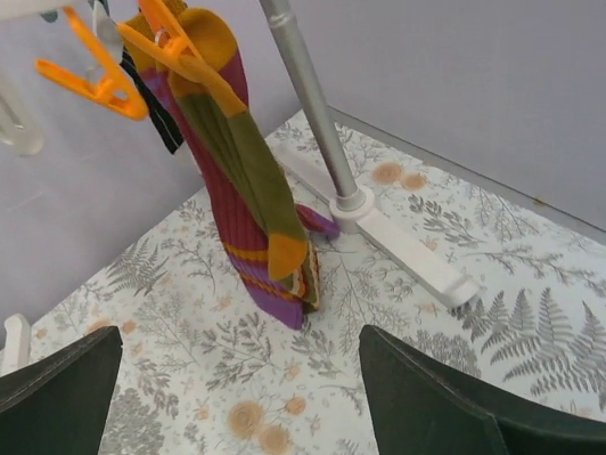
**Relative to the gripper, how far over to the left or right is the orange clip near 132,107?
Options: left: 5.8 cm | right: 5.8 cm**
left: 5.8 cm

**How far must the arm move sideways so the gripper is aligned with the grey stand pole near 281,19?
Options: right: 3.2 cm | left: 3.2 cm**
right: 3.2 cm

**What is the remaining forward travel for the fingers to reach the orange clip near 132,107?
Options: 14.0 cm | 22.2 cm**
14.0 cm

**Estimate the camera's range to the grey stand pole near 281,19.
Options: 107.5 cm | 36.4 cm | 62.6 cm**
36.4 cm

